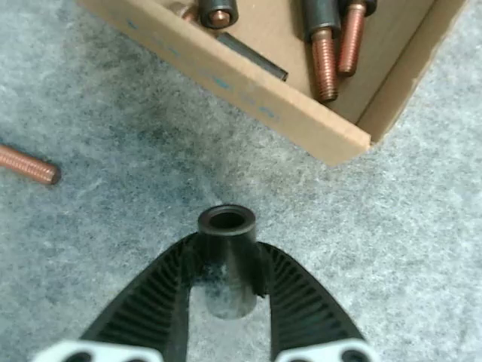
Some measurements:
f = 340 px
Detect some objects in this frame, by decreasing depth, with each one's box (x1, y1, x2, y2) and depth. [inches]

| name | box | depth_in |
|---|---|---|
| cardboard box | [78, 0, 465, 165] | 6.5 |
| copper threaded rod | [0, 145, 60, 185] | 6.2 |
| copper threaded rod | [209, 10, 230, 28] | 6.1 |
| copper threaded rod | [338, 0, 367, 76] | 6.1 |
| copper threaded rod | [311, 27, 338, 102] | 6.1 |

